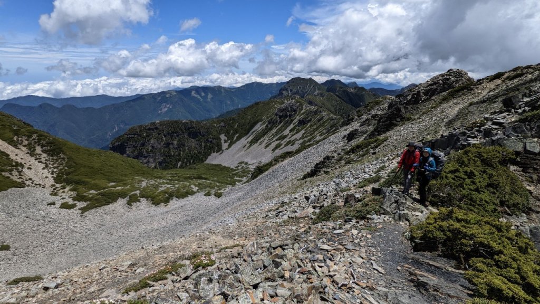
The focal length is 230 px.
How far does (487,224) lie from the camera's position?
10422mm

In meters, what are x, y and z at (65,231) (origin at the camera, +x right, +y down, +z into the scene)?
(-39.55, 15.36, 44.69)

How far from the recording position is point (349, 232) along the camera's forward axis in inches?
482

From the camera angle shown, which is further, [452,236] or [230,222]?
[230,222]

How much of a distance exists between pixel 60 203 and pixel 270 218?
214 ft

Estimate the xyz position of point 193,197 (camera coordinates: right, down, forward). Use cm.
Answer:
(-2179, 1295, 6556)

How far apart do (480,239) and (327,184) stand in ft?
57.5

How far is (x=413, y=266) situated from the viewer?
9.15 metres

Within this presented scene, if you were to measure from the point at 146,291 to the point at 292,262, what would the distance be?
6117 millimetres

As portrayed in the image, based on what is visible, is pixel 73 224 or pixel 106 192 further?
pixel 106 192

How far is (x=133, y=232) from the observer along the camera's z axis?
4341cm

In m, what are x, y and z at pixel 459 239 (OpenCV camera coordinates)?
(7.89, 3.63, 9.61)

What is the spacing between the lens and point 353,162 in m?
34.8

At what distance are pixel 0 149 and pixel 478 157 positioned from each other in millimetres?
123619

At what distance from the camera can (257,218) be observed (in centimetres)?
2431

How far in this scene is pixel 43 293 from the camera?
39.5 ft

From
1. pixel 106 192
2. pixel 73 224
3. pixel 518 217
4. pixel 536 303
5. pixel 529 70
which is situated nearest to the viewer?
pixel 536 303

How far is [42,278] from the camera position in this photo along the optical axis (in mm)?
16969

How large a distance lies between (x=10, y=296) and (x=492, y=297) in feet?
70.3

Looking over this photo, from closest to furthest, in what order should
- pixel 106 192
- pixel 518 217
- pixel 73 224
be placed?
pixel 518 217
pixel 73 224
pixel 106 192

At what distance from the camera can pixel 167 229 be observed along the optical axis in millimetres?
41969

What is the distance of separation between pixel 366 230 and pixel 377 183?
7842 millimetres

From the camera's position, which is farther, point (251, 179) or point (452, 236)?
point (251, 179)
